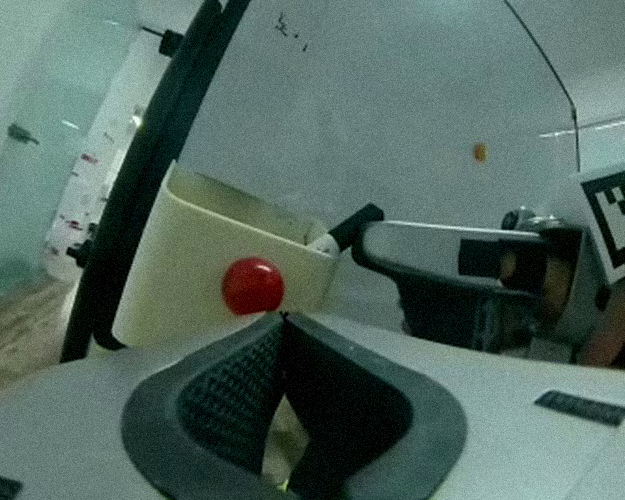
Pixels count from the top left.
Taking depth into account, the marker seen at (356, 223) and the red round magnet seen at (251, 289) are 85 mm apart.
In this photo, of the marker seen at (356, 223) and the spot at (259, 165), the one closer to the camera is the marker seen at (356, 223).
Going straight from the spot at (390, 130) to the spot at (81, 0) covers 2172 mm.
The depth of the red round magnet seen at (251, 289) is 140 mm.
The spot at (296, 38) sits 251 mm from the camera.
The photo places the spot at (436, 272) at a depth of 158 mm.
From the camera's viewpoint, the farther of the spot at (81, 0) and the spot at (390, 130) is the spot at (81, 0).
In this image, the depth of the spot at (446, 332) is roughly 203 mm.
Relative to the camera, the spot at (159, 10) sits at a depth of 1698 mm.
